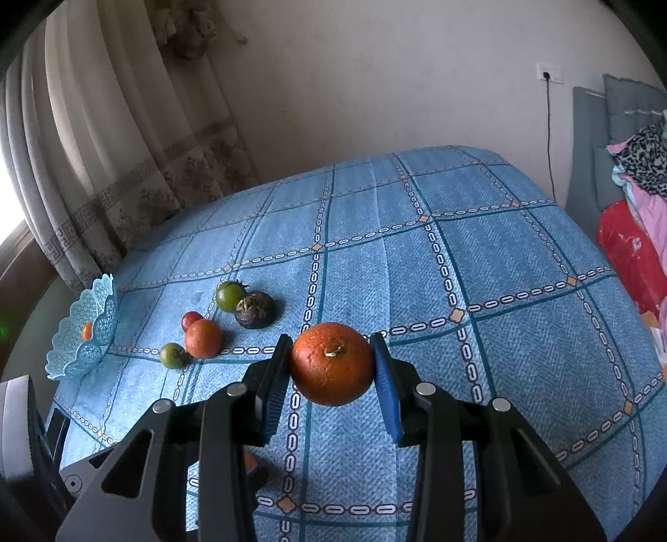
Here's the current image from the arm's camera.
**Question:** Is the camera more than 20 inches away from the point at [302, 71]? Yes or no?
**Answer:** Yes.

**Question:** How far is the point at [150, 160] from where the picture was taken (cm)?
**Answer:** Roughly 53.2 centimeters.

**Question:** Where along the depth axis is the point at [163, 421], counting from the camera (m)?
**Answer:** Roughly 0.057 meters.

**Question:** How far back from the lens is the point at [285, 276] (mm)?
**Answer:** Roughly 277 millimeters.

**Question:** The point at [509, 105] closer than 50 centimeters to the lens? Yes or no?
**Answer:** No.

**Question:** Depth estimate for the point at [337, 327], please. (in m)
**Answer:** Roughly 0.110 meters.

